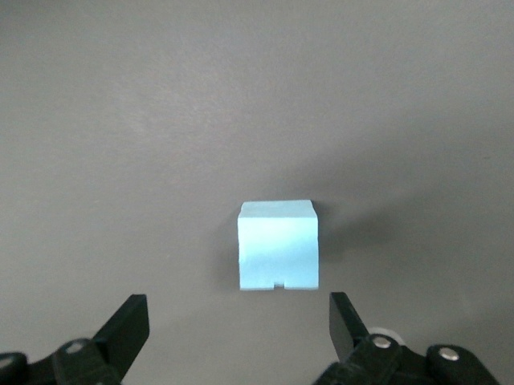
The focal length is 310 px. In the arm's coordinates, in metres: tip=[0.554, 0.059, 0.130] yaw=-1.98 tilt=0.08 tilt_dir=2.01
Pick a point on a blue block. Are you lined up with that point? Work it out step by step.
Blue block: at (279, 245)
Spot straight below the gripper: (250, 266)
Error right in the picture ≈ 0.021 m
Error up in the picture ≈ 0.016 m
Picture right, in the arm's axes = (cos(yaw), sin(yaw)) = (cos(-1.98), sin(-1.98)) = (-0.398, -0.917)
Picture up, in the arm's axes = (-sin(yaw), cos(yaw)) = (0.917, -0.398)
Move = error right × picture right + error up × picture up = 0.021 × (-0.398, -0.917) + 0.016 × (0.917, -0.398) = (0.006, -0.026) m
New position = tip + move = (0.554, 0.059) + (0.006, -0.026) = (0.560, 0.033) m
Distance to move = √(0.006² + (-0.026)²) = 0.027 m
Lined up (within 0.02 m)? 0.027 ≥ 0.02, so no
